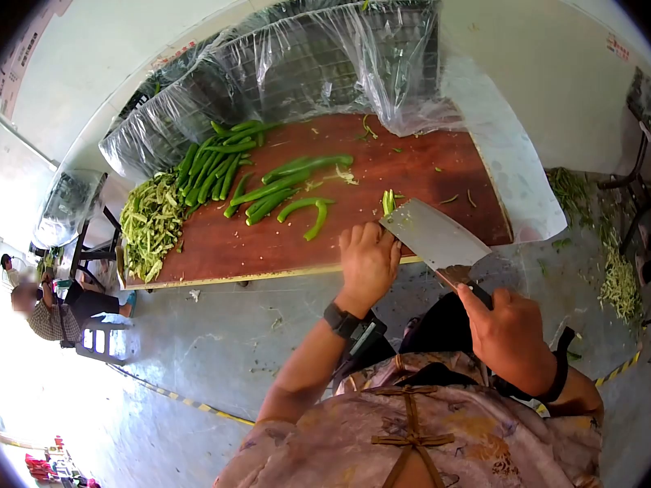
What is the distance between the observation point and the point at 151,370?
4.052ft

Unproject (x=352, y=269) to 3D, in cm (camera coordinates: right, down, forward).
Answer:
(4.1, 3.9, 37.7)

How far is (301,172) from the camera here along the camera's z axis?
499 millimetres

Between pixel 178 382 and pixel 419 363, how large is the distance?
144.8 cm

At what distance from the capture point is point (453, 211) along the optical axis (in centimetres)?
39.9

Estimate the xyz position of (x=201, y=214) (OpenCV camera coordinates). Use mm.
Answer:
(-311, -76, 573)

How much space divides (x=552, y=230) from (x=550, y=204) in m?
0.063

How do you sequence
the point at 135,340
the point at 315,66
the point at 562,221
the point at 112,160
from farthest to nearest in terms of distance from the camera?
the point at 135,340
the point at 112,160
the point at 315,66
the point at 562,221

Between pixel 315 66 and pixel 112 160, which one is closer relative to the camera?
pixel 315 66

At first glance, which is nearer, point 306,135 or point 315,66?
point 315,66

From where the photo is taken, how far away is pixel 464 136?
0.448m

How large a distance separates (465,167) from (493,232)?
0.148m

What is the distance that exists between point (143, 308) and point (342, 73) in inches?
73.64

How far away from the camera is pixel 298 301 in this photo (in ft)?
3.922

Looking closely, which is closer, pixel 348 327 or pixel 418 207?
pixel 348 327

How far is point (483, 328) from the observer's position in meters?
0.195

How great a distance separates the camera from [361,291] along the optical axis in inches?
14.29

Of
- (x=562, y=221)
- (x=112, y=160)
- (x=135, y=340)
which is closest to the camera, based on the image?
(x=562, y=221)

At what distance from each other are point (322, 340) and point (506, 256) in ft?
3.659

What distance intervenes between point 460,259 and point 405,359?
217 millimetres

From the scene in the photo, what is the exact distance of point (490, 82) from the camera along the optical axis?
496mm

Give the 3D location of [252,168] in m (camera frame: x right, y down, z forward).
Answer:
(-0.176, -0.183, 0.565)

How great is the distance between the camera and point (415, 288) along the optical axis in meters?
1.081
